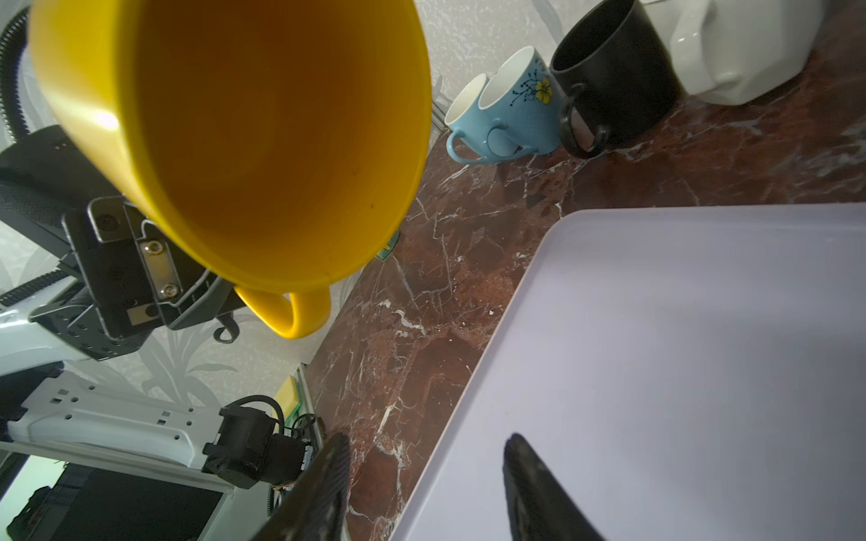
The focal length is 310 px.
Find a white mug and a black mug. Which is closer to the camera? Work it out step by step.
White mug: pixel (738, 46), depth ≈ 20.5 cm
Black mug: pixel (611, 70), depth ≈ 26.9 cm
Comparison: 20.5 < 26.9
Answer: white mug
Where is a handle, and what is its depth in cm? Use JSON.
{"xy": [602, 132], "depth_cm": 31.2}
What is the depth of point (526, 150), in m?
0.404
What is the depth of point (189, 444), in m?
0.392
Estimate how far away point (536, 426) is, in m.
0.243
